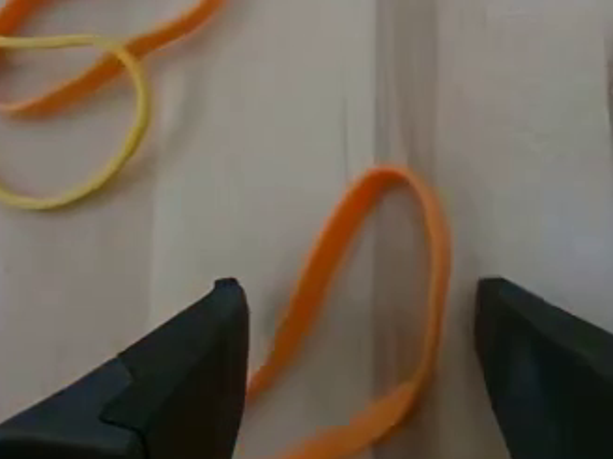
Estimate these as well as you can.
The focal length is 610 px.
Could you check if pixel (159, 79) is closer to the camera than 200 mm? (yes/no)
Yes.

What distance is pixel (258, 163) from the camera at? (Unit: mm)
About 118 mm.

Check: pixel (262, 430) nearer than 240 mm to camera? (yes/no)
Yes.

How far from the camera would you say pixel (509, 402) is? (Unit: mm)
About 94 mm.

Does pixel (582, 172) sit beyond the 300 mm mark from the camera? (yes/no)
No.

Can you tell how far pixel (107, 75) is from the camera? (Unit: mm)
About 124 mm.

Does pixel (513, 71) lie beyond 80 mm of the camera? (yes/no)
Yes.

